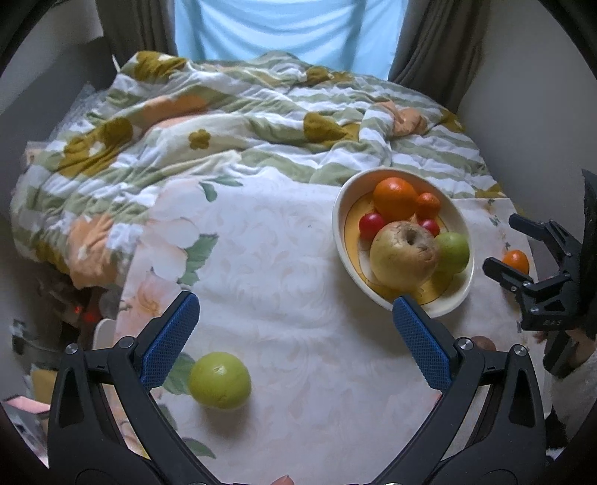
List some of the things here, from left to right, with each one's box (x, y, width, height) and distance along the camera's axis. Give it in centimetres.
floral striped blanket: [11, 52, 490, 235]; 56.1 cm
green apple: [188, 352, 63, 58]; 14.0 cm
white bowl: [332, 168, 143, 149]; 28.2 cm
small red fruit: [359, 212, 27, 28]; 24.7 cm
brown round fruit: [369, 221, 70, 70]; 18.8 cm
orange fruit: [373, 177, 45, 46]; 24.7 cm
orange fruit: [416, 193, 25, 27]; 26.7 cm
small red fruit: [419, 219, 21, 18]; 25.2 cm
green apple: [435, 232, 35, 42]; 21.1 cm

